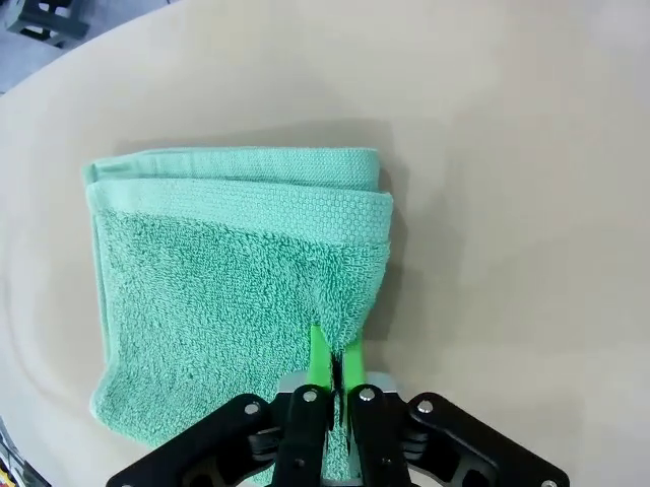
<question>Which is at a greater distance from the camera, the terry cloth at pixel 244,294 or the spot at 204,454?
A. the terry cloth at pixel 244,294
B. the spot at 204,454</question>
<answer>A.</answer>
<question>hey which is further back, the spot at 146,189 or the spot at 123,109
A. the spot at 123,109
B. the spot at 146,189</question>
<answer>A.</answer>
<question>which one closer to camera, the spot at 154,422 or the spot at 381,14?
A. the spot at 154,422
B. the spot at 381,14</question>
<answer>B.</answer>
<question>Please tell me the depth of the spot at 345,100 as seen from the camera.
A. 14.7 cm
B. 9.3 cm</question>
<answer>A.</answer>
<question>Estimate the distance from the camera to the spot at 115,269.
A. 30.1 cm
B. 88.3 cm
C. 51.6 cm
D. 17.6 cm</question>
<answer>D.</answer>
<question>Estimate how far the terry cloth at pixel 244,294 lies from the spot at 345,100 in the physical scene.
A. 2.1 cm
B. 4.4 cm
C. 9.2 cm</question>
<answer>C.</answer>
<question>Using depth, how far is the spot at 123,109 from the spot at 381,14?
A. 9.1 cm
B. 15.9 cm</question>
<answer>B.</answer>
